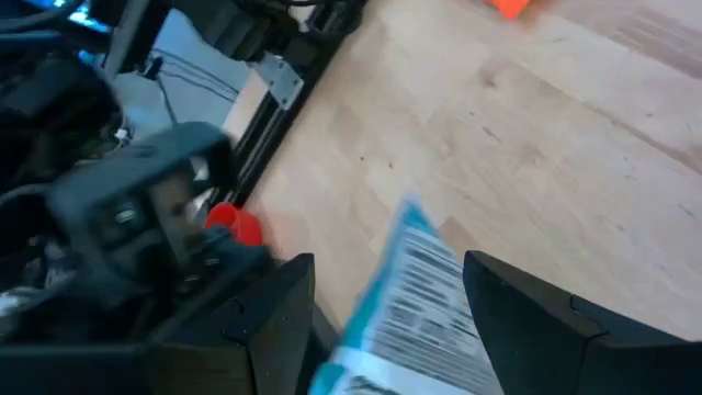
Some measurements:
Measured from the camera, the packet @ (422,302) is 142mm away.
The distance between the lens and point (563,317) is 64mm.
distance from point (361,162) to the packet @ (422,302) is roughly 301mm
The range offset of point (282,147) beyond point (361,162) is 112mm.
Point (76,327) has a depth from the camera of 134mm.
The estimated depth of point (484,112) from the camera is 333mm.
